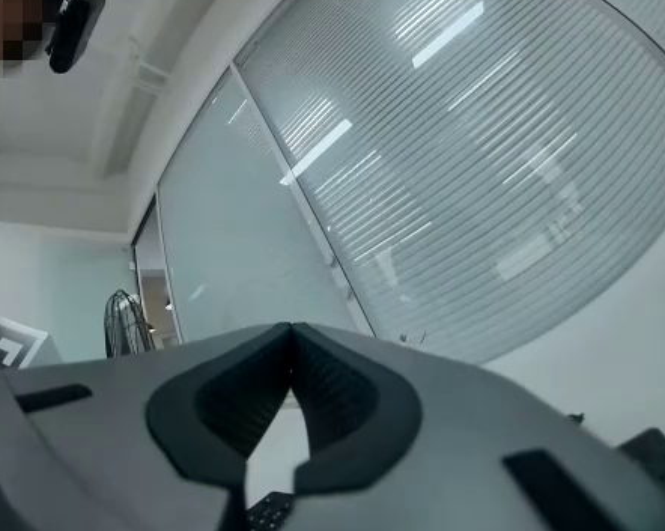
Q: Compared to the point at column 319, row 124, how much farther from the lens is the point at column 139, row 217?
A: 85.0 centimetres.
Q: Which lies at a shorter distance from the camera: the point at column 277, row 214 or the point at column 489, row 285?
A: The point at column 489, row 285.
Q: Say whether the point at column 188, row 253 is located less than 60 centimetres from the camera that shot this.
A: No.
Q: Estimate the camera's range to the point at column 185, row 247.
A: 101.6 centimetres.
Q: what is distance of the point at column 423, row 208 to the camera
A: 50.9 centimetres.
Q: Q: distance between the point at column 139, row 217 and the point at column 423, row 208?
A: 207.0 centimetres.
